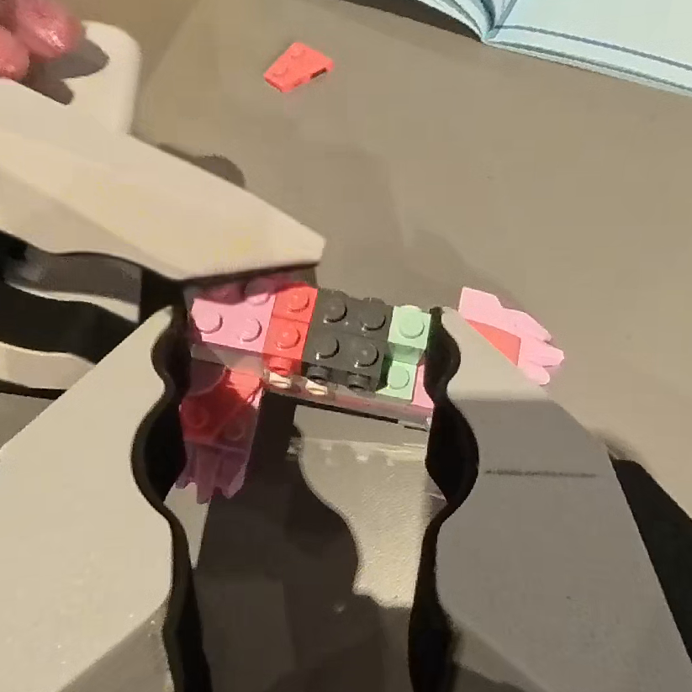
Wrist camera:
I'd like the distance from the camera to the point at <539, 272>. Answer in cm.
17.9 cm
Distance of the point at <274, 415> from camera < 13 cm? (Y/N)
N
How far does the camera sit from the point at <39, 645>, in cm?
6.6 cm
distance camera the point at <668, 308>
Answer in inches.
6.7 in
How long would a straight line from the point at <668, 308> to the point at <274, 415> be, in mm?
101 mm
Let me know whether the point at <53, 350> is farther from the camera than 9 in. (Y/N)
N
